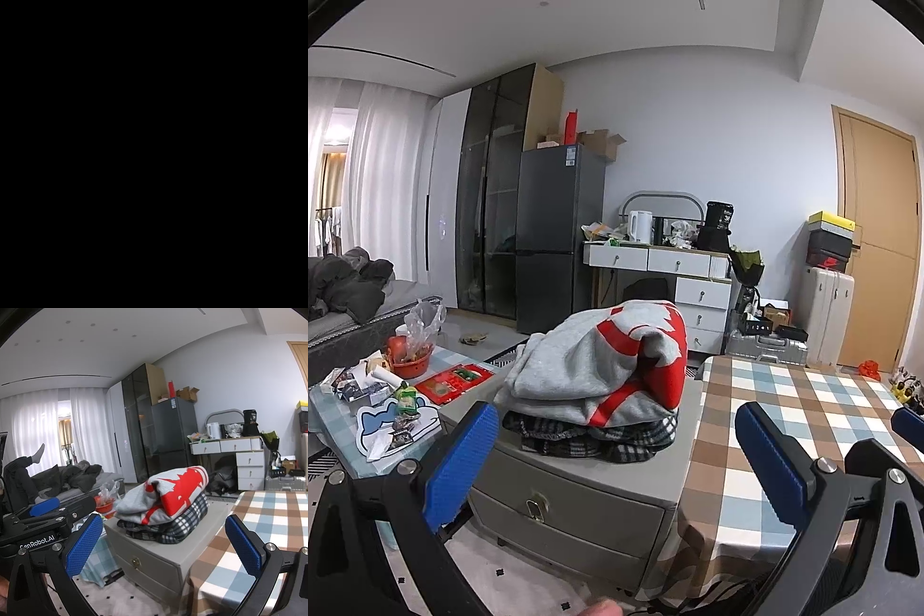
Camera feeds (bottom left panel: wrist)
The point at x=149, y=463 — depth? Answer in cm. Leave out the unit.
252.5

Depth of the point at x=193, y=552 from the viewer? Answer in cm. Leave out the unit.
31.2

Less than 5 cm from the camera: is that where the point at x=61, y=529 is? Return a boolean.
False

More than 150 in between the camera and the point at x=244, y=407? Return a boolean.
False

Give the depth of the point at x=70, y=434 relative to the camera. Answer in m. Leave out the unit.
2.586

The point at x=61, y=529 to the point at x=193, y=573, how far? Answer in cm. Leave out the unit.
33.0

